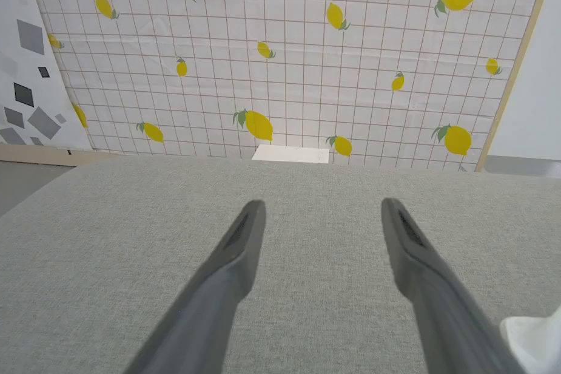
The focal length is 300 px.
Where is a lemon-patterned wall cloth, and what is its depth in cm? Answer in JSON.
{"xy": [354, 67], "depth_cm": 77.5}
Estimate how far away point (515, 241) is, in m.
0.27
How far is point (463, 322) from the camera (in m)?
0.06
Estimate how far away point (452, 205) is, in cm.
31.1
